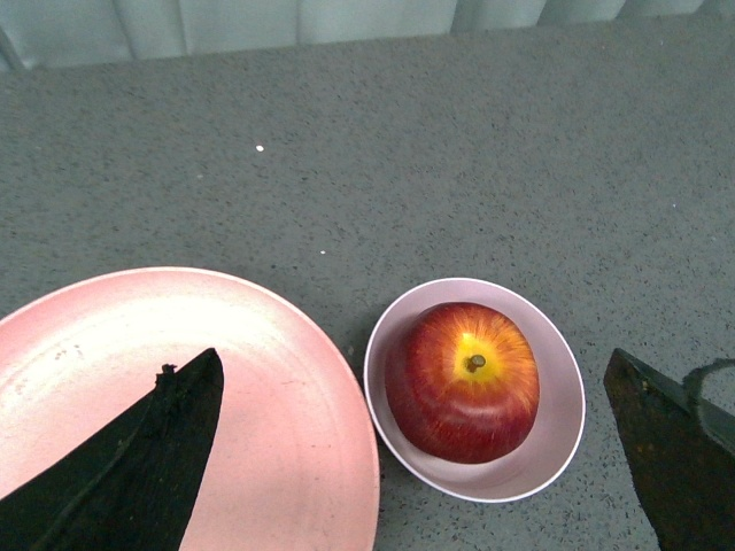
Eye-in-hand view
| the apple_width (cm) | 7.3 |
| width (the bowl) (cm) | 12.0 |
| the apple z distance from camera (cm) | 21.5 |
